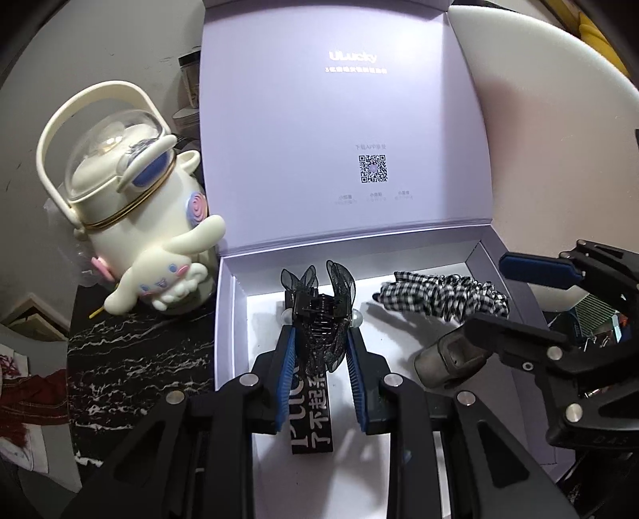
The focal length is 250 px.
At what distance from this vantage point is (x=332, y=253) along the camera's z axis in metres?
0.173

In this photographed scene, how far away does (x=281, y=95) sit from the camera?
13.0 centimetres

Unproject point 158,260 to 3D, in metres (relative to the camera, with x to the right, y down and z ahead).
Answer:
(-0.092, -0.006, 0.119)

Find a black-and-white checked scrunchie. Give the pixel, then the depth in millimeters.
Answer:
(443,298), 141 millimeters

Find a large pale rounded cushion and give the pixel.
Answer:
(559, 120)

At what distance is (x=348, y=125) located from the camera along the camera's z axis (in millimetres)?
140

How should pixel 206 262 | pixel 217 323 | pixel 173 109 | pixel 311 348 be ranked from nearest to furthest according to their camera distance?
pixel 311 348
pixel 217 323
pixel 206 262
pixel 173 109

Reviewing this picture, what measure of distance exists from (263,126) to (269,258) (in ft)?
0.292

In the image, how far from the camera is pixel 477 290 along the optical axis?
0.130m

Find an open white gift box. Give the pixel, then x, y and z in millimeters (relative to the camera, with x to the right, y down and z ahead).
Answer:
[226,319], at (-57, 31, 143)

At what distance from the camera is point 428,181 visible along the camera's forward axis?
15.6cm

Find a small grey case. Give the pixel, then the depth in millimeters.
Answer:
(447, 359), 125 millimeters

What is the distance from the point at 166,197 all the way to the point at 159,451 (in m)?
0.129

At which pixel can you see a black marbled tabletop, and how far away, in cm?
(132, 359), 16.9 cm

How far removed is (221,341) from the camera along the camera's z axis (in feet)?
0.427

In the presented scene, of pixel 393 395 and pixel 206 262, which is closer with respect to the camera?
pixel 393 395

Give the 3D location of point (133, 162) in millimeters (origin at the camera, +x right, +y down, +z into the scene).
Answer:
(-88, -52, 84)

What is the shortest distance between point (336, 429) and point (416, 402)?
10.3cm

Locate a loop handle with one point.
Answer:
(44, 142)

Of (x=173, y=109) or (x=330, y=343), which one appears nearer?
(x=330, y=343)

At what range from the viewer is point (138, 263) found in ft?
0.376

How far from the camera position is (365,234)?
164 mm

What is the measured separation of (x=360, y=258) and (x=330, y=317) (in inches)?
2.93
